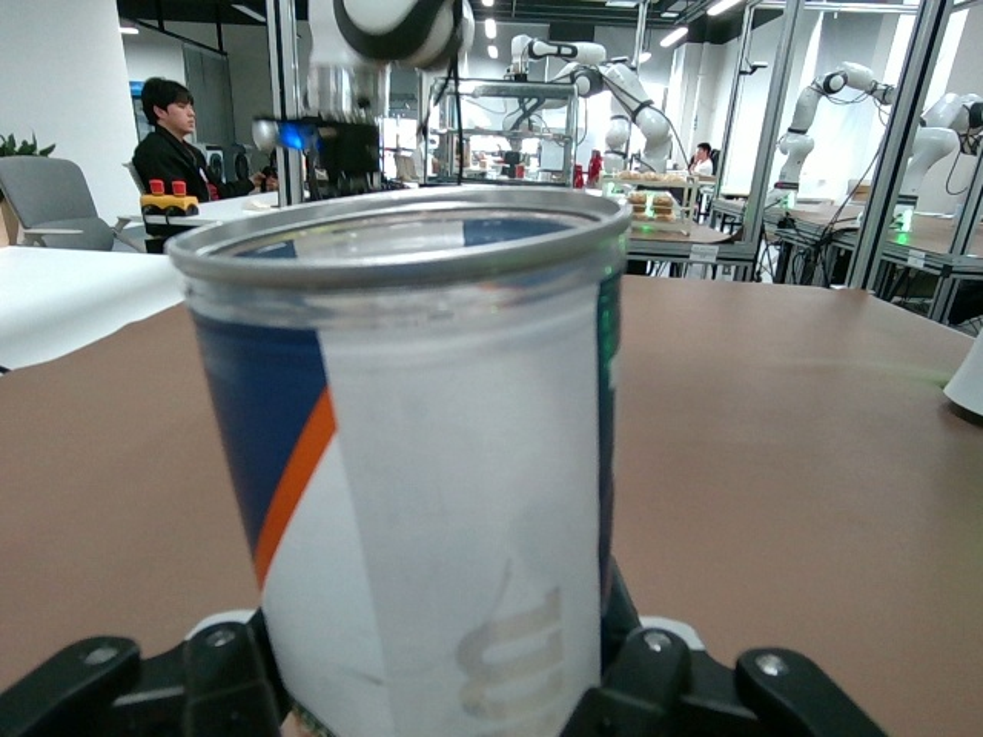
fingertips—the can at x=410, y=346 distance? around 10.8 centimetres
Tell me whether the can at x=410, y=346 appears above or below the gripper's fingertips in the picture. above
